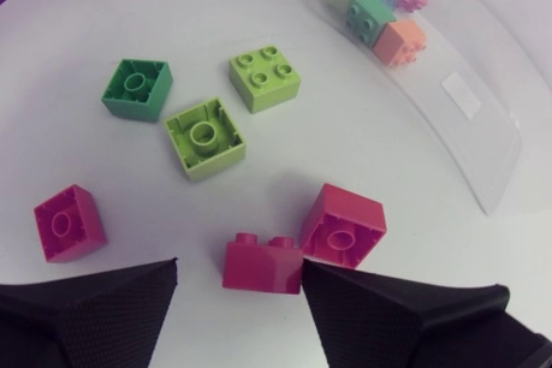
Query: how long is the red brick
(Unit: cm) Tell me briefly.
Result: I make the red brick about 3.2 cm.
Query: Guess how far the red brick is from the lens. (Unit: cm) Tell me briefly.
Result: Looks like 10.6 cm.
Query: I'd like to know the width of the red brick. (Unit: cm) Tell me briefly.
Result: Roughly 2.0 cm.
